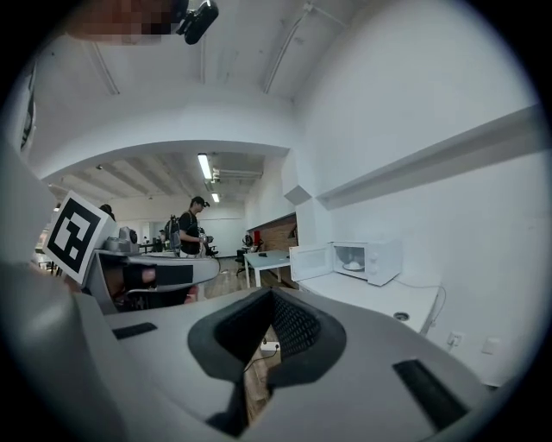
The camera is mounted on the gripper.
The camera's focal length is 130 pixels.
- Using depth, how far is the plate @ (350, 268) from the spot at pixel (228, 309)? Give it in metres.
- 0.998m
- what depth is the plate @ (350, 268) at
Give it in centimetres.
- 83.4cm
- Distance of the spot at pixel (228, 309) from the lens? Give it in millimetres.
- 65mm
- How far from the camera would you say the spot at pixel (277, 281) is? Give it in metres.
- 2.720m
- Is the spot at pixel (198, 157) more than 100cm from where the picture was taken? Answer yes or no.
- yes
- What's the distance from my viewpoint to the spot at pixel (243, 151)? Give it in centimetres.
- 147.1cm
